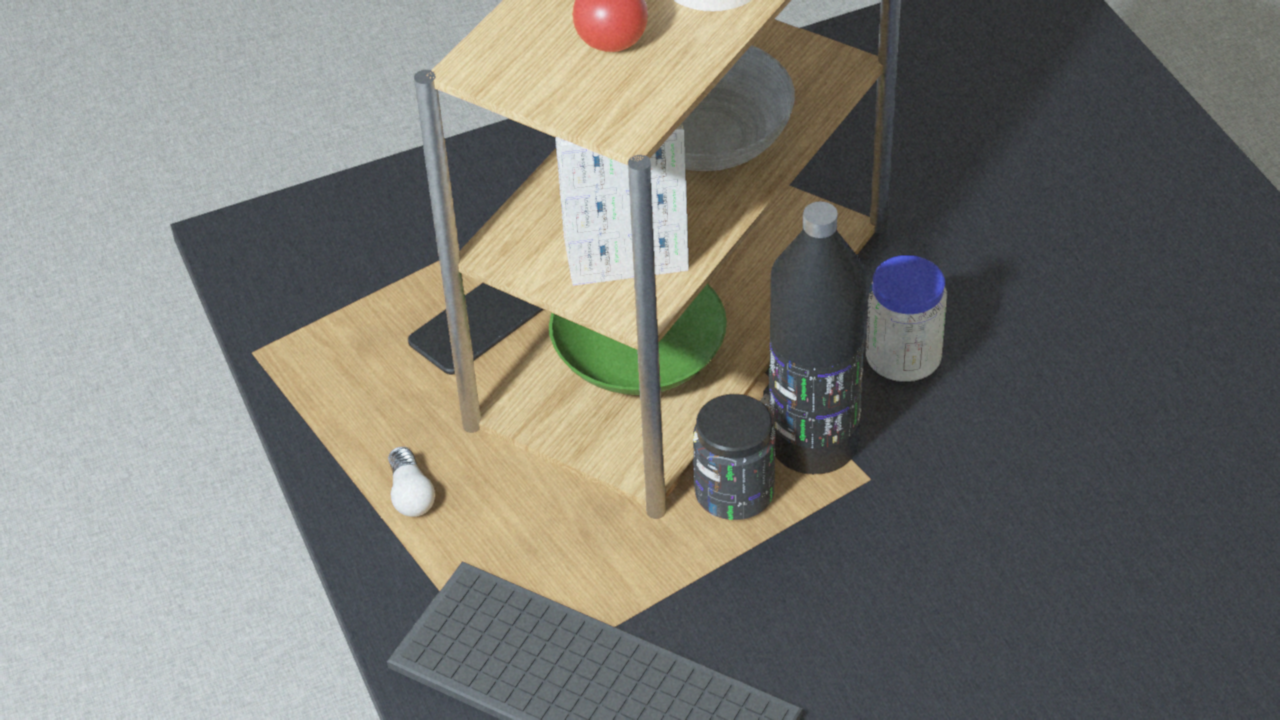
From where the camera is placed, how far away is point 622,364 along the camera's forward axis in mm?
2381

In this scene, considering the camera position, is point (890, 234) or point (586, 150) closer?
point (586, 150)

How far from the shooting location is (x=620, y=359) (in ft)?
7.826

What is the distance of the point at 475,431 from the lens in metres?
2.343

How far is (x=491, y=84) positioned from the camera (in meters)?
2.003

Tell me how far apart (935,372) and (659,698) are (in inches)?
19.25

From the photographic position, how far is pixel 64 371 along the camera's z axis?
11.240 feet

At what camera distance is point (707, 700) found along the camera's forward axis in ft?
6.880

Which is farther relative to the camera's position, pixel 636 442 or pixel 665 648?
pixel 636 442

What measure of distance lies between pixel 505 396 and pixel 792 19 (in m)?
1.703

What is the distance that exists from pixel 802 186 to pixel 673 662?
25.84 inches

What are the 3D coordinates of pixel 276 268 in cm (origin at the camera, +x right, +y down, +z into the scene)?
(-38.8, -9.8, 251.1)

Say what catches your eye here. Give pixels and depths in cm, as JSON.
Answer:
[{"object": "keyboard", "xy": [560, 662], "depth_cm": 213.1}, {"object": "bulb", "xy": [409, 484], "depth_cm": 224.7}]

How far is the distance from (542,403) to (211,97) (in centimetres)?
165.8

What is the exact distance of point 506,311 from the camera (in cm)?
244.3

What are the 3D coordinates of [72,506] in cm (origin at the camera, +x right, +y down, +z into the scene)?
(-78.6, 20.3, 325.3)

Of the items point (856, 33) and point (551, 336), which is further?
point (856, 33)

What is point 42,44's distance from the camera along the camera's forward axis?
3.933 meters
